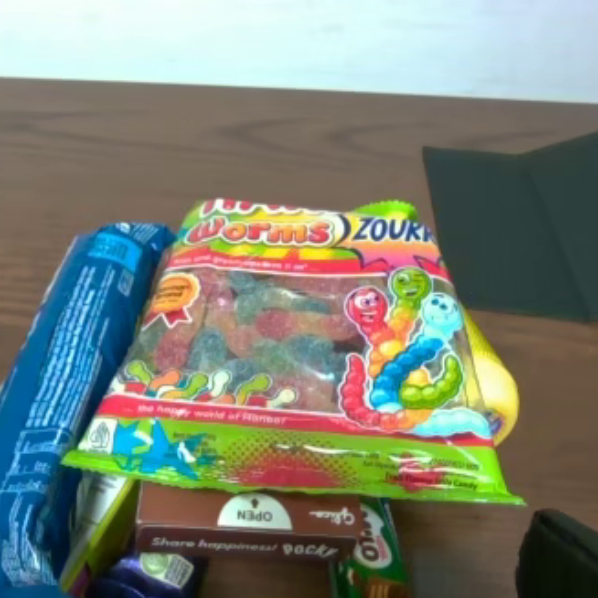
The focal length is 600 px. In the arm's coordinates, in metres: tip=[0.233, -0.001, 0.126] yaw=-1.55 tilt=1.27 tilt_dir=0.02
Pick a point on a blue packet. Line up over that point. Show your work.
Blue packet: pixel (15, 494)
Spot straight below the gripper: below the image
Gap right in the image ≈ -0.068 m
Gap up in the image ≈ 0.050 m
Image right, in the arm's axes = (cos(yaw), sin(yaw)) = (cos(-1.55), sin(-1.55)) = (0.021, -1.000)
Image up, in the arm's axes = (-sin(yaw), cos(yaw)) = (1.000, 0.021)
Move = gap right × image right + gap up × image up = -0.068 × (0.021, -1.000) + 0.050 × (1.000, 0.021) = (0.049, 0.069) m
Target = tip + move = (0.233, -0.001) + (0.049, 0.069) = (0.282, 0.068) m
Distance to move = √(0.049² + 0.069²) = 0.085 m
Lined up before the move (within 0.02 m)? 0.085 ≥ 0.02, so no
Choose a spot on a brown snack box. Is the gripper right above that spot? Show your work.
Brown snack box: pixel (194, 522)
Spot straight below the gripper: below the image
Gap right in the image ≈ -0.013 m
Gap up in the image ≈ 0.050 m
Image right, in the arm's axes = (cos(yaw), sin(yaw)) = (cos(-1.55), sin(-1.55)) = (0.021, -1.000)
Image up, in the arm's axes = (-sin(yaw), cos(yaw)) = (1.000, 0.021)
Move = gap right × image right + gap up × image up = -0.013 × (0.021, -1.000) + 0.050 × (1.000, 0.021) = (0.050, 0.014) m
Target = tip + move = (0.233, -0.001) + (0.050, 0.014) = (0.283, 0.013) m
Distance to move = √(0.050² + 0.014²) = 0.052 m
Lined up (within 0.02 m)? 0.052 ≥ 0.02, so no
